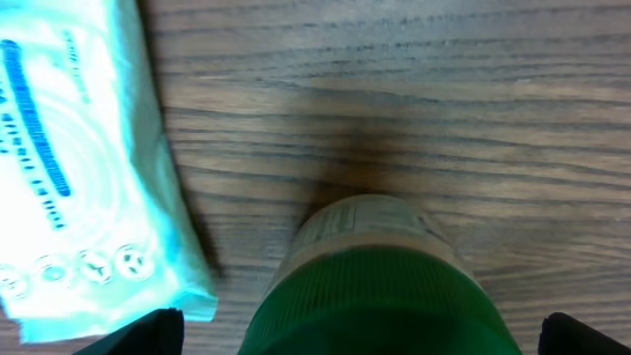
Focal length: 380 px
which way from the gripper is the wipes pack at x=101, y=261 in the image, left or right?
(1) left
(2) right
(1)
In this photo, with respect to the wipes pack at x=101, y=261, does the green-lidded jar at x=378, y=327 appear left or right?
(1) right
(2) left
(1)
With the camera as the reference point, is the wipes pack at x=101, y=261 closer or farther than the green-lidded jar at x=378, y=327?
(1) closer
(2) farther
(2)
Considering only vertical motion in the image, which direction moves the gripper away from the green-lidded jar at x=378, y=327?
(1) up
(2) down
(2)
